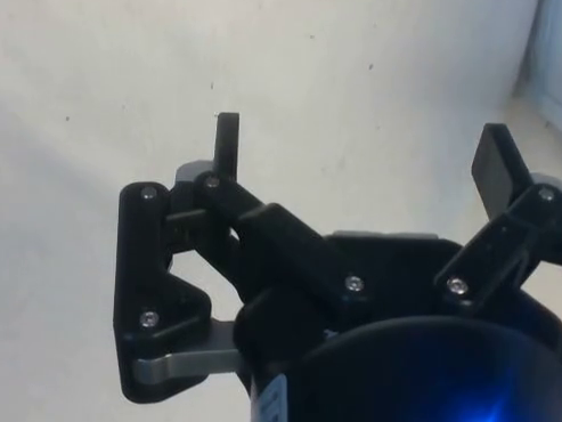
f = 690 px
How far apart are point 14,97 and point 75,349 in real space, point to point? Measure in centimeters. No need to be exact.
They're about 26 cm apart.
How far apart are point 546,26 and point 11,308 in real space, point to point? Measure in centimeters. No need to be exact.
They're about 51 cm apart.
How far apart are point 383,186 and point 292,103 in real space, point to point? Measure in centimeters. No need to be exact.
They're about 12 cm apart.
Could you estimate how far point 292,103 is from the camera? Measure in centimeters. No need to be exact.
About 56 cm.
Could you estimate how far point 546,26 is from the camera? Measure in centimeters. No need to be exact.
About 55 cm.
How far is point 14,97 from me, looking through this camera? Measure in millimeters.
I'd say 524 mm.
